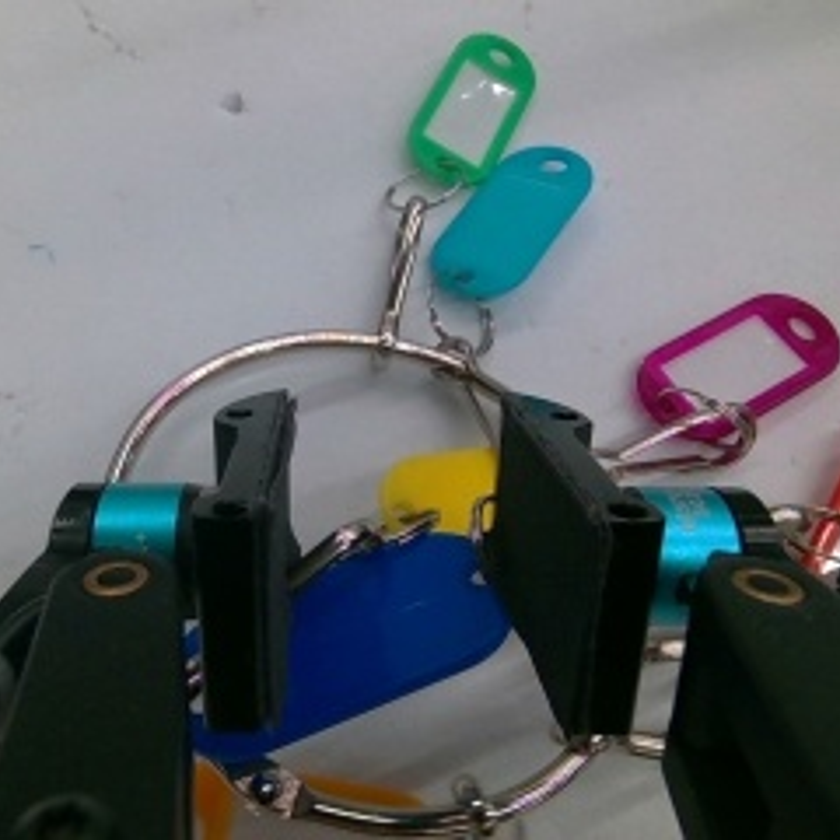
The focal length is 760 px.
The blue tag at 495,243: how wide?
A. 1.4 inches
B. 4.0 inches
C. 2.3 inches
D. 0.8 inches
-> D
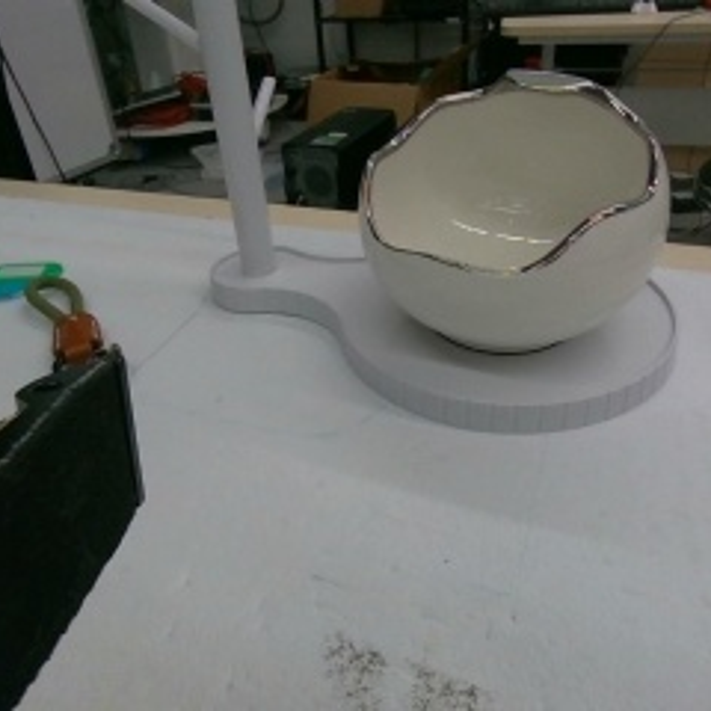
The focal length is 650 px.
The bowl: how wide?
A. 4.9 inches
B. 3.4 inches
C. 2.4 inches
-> A
